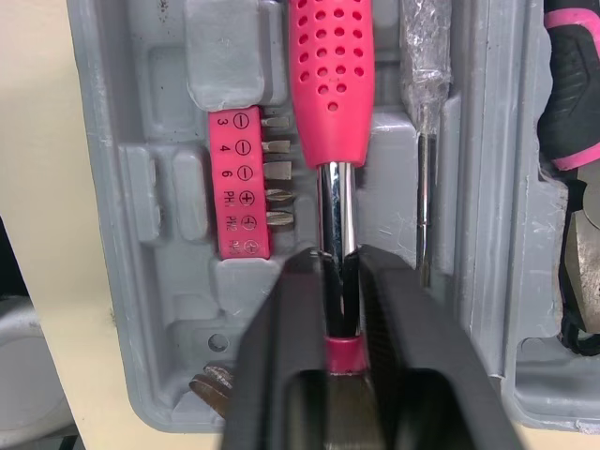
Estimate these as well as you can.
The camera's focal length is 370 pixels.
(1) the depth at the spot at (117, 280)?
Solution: approximately 0.118 m
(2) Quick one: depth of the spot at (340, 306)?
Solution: approximately 0.097 m
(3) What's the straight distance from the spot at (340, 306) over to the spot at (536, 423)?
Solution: approximately 0.089 m
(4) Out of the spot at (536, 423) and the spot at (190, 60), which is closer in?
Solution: the spot at (190, 60)
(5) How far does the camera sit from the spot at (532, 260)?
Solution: approximately 0.116 m
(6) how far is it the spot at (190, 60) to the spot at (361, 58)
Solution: approximately 0.048 m
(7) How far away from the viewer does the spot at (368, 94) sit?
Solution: approximately 0.100 m
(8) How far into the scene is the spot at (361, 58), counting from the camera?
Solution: approximately 0.096 m
